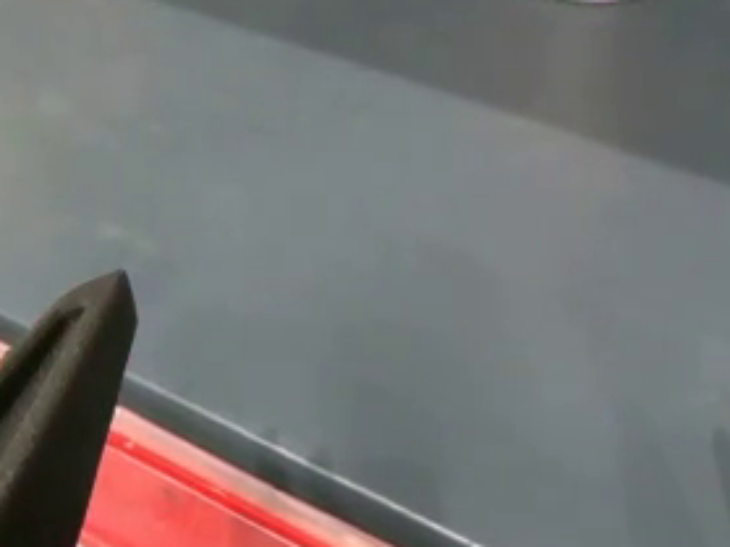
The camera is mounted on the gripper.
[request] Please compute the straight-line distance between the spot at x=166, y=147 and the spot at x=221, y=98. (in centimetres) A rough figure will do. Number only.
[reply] 3
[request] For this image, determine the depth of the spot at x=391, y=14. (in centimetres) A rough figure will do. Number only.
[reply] 30
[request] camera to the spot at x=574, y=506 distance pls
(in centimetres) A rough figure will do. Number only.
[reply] 17
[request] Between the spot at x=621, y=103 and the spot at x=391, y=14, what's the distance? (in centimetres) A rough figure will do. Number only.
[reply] 9
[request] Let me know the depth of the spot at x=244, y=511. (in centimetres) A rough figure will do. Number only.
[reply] 17
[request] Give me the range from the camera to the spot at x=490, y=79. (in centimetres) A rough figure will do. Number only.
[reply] 28
